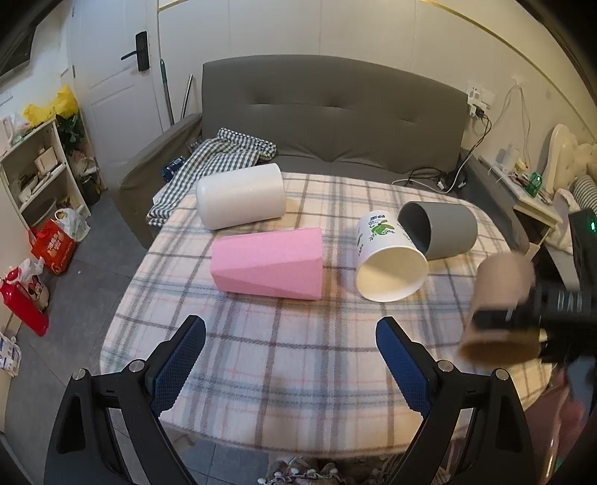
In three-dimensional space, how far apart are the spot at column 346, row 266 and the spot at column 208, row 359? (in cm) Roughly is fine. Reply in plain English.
Close to 17 centimetres.
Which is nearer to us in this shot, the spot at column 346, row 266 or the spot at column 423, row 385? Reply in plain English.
Going with the spot at column 423, row 385.
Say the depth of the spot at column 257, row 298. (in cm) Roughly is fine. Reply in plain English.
I'd say 22 centimetres.
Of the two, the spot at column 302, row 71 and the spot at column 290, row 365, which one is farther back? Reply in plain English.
The spot at column 302, row 71, I'd say.
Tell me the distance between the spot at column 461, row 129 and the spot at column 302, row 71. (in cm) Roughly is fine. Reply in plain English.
Roughly 71 centimetres.
